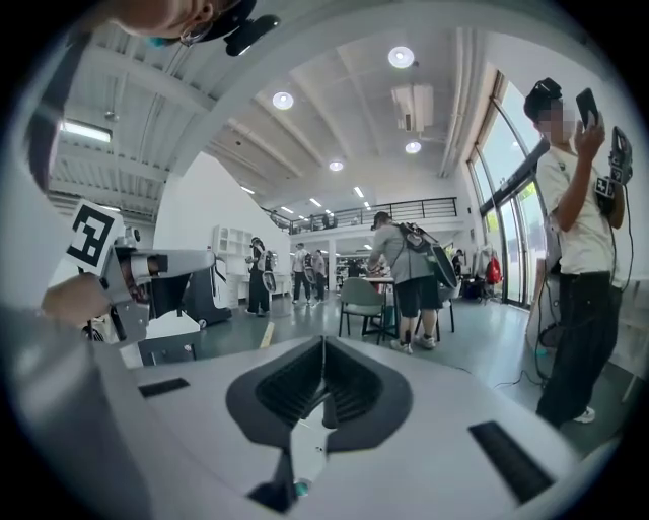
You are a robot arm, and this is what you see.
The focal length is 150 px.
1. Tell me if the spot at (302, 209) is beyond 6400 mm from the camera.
Yes.
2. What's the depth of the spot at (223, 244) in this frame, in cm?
322.7 cm.
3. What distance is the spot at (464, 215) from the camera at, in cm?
433.4 cm.
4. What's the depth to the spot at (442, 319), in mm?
2338 mm.
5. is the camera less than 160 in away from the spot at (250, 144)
No.
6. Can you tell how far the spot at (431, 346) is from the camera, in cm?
141.0 cm.
